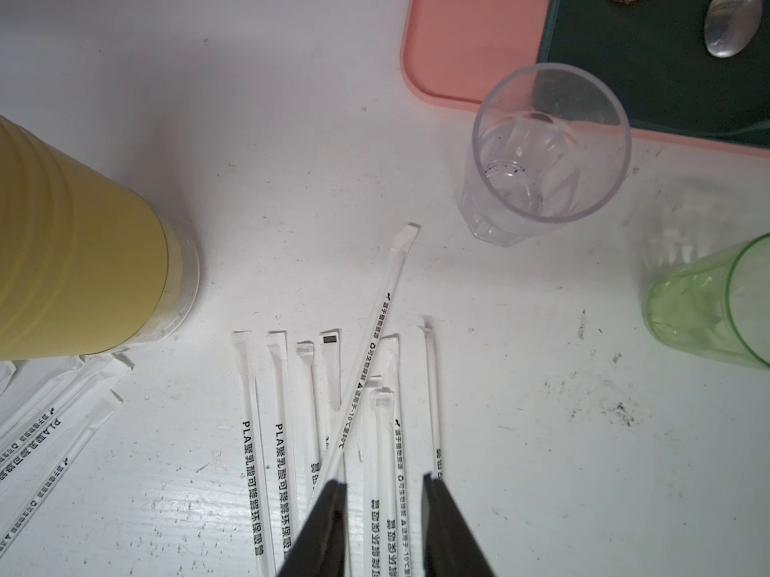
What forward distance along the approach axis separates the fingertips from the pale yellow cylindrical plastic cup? 7.2 cm.
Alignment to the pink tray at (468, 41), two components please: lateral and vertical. 7.0 cm right; 14.1 cm up.
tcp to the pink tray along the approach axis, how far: 28.1 cm.
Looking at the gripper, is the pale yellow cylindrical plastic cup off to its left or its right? Left.
